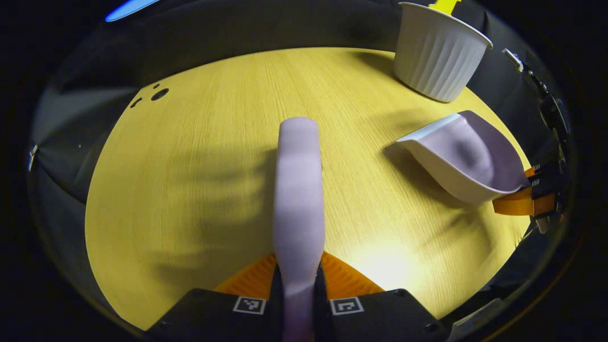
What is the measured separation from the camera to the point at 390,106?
246mm

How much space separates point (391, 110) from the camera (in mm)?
241

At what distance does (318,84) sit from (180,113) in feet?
0.778

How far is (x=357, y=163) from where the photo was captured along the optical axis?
0.636 ft

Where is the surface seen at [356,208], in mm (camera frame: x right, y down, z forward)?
(51, 41, 168)

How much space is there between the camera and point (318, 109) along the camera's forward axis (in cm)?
23.7

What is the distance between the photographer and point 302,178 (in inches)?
4.57

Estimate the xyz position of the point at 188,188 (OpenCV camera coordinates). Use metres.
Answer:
(-0.131, 0.022, 0.176)

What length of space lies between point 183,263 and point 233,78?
34.1 cm

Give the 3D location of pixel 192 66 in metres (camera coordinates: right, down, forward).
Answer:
(-0.283, -0.303, 0.327)

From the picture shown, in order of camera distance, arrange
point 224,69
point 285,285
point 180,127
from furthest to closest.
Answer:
point 224,69 > point 180,127 > point 285,285

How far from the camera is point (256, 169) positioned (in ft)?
0.619

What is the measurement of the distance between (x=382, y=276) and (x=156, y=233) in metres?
0.244

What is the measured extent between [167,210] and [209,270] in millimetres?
91

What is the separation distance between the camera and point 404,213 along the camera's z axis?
0.537 ft

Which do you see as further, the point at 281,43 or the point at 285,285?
the point at 281,43

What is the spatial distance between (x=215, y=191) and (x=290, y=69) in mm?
280

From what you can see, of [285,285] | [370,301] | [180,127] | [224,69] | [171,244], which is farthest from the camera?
[224,69]

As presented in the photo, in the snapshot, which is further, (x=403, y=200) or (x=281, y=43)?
(x=281, y=43)

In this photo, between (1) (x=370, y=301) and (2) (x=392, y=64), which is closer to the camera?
(1) (x=370, y=301)

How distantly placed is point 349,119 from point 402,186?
4.67 inches

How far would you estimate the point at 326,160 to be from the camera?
0.641 feet

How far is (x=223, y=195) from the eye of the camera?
6.81 inches
